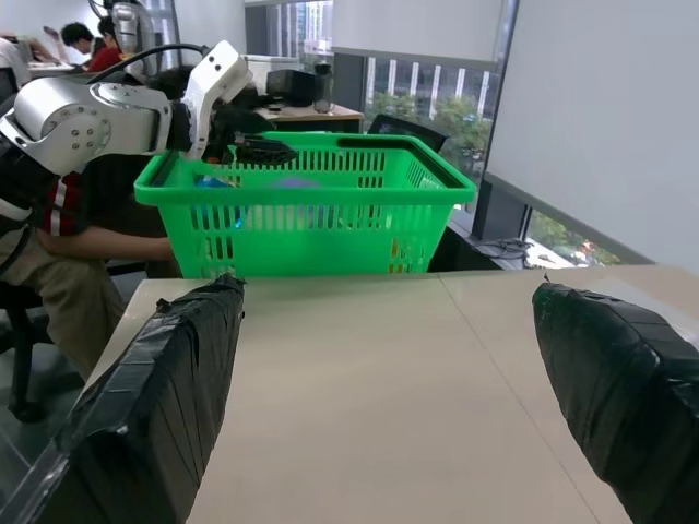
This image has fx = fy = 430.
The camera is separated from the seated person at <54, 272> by 89.9 cm.
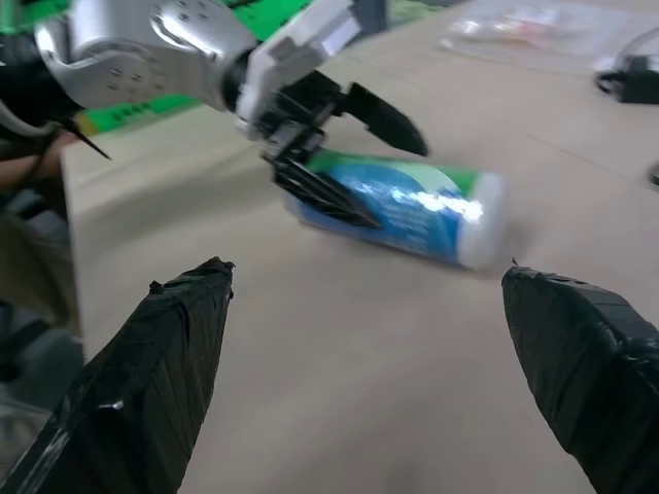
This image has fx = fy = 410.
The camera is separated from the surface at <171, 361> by 6.5 cm.
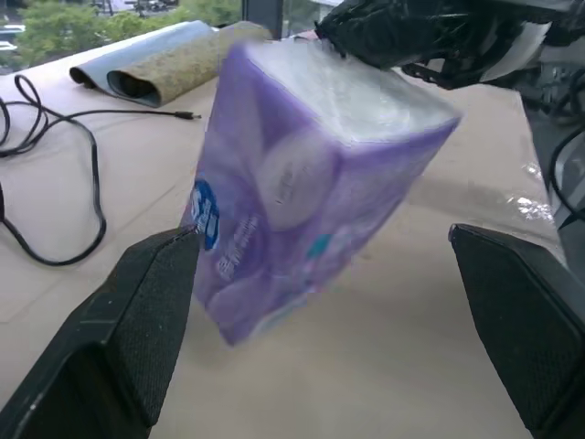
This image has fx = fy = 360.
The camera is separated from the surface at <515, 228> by 36.0 cm.
